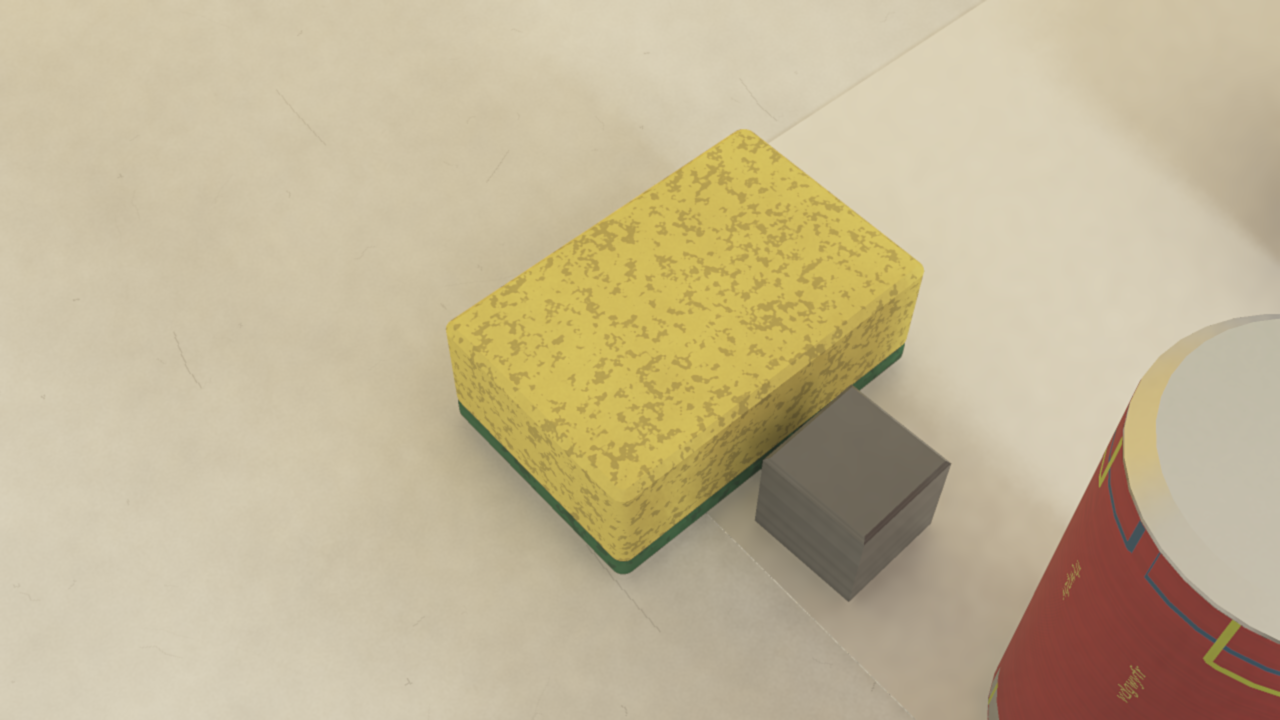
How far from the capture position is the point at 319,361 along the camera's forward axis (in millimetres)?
397

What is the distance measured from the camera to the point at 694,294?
0.362 meters

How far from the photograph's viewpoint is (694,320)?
357mm

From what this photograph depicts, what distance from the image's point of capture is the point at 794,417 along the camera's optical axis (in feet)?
1.213

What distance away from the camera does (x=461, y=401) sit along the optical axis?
0.379 m

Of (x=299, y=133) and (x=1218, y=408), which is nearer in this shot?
(x=1218, y=408)

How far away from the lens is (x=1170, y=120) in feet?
1.478

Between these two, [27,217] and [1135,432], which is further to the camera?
[27,217]

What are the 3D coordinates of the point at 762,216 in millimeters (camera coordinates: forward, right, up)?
(377, 31, 37)

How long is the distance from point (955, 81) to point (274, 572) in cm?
25.3

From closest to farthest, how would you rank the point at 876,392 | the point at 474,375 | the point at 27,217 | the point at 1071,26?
1. the point at 474,375
2. the point at 876,392
3. the point at 27,217
4. the point at 1071,26

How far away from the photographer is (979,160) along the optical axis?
1.445ft

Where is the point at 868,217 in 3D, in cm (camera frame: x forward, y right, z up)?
(42.7, 6.6, 4.1)

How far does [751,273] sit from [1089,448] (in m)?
0.100

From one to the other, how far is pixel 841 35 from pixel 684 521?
0.617ft

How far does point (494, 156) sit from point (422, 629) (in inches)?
6.04

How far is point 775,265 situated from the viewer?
1.206ft
